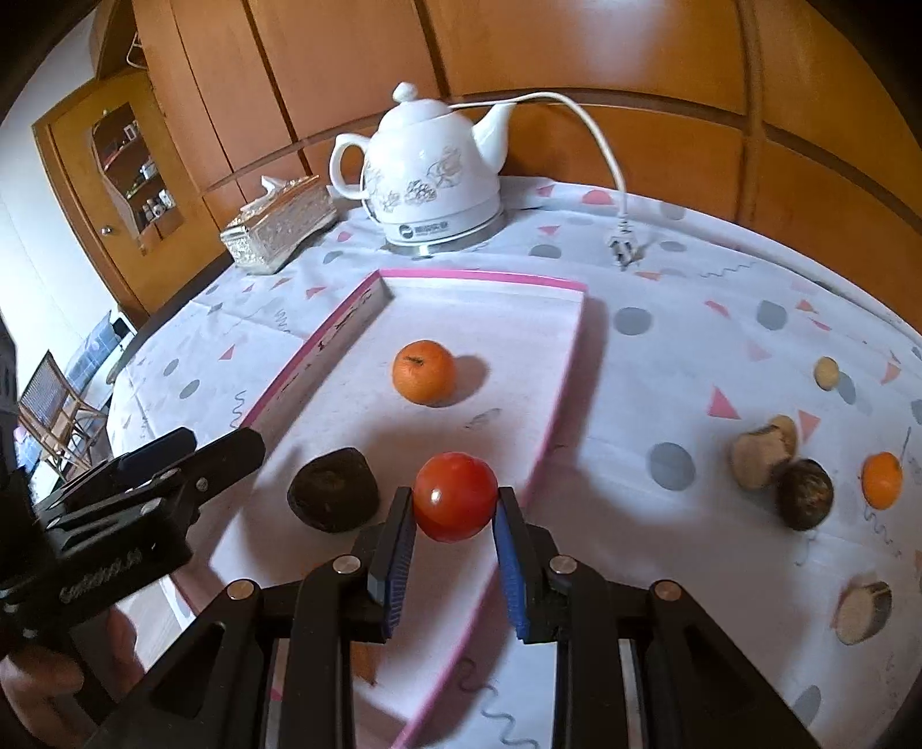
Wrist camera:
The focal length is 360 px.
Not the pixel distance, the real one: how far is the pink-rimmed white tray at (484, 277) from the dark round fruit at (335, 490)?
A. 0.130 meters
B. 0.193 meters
B.
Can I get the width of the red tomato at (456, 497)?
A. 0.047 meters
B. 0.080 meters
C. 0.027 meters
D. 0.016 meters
C.
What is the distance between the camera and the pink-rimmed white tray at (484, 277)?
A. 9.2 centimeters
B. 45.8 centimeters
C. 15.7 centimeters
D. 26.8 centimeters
D.
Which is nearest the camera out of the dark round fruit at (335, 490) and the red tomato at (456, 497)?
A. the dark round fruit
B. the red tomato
B.
